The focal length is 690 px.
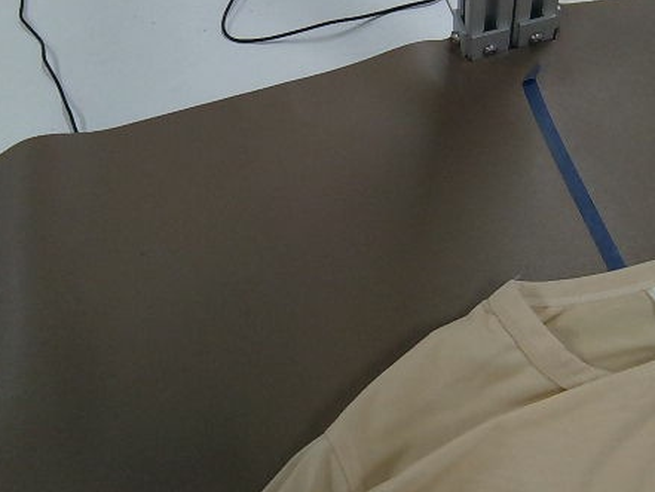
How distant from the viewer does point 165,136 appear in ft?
1.634

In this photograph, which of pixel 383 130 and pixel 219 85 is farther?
pixel 219 85

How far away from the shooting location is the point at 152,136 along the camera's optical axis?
500 millimetres

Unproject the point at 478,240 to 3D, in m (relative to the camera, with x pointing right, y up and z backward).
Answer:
(0.092, 0.004, -0.417)

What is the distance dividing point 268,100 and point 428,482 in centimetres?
28.7

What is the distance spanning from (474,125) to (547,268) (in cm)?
11.4

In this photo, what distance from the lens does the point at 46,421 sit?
40.2 cm

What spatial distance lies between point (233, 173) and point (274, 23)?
285mm

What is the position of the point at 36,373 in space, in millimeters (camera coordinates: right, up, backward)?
(-177, -78, -418)

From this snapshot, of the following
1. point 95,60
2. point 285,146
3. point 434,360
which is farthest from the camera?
point 95,60

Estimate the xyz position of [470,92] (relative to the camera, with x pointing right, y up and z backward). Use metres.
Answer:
(0.099, 0.106, -0.474)

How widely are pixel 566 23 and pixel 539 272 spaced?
204 mm

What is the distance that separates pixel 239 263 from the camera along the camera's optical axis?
435 mm

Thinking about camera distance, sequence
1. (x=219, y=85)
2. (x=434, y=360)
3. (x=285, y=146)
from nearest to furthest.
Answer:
(x=434, y=360) → (x=285, y=146) → (x=219, y=85)

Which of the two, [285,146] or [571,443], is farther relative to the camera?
[285,146]

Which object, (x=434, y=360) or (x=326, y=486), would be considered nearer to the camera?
(x=326, y=486)

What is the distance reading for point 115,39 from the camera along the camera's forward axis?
2.356 ft

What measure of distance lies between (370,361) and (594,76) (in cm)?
25.1

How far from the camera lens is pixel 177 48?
2.286 feet

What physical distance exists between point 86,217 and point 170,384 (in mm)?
142

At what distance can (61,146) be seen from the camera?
1.662 feet

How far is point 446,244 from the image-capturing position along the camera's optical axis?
0.420 metres

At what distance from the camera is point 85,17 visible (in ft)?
2.438
